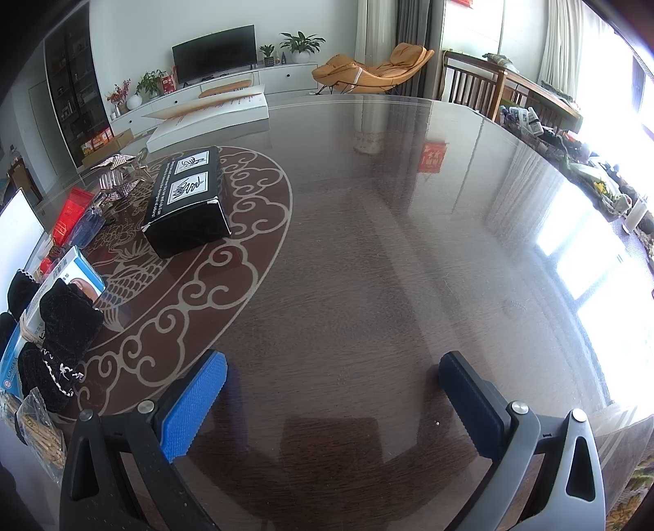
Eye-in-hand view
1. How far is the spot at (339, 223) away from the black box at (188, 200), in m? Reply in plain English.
Roughly 0.102 m in a straight line.
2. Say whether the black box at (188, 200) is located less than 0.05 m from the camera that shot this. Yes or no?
No
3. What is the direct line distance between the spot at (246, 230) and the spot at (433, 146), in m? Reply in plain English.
0.245 m
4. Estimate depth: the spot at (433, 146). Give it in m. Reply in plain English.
I'd say 0.259 m.
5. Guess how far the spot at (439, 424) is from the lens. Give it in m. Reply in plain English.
Estimated at 0.094 m.
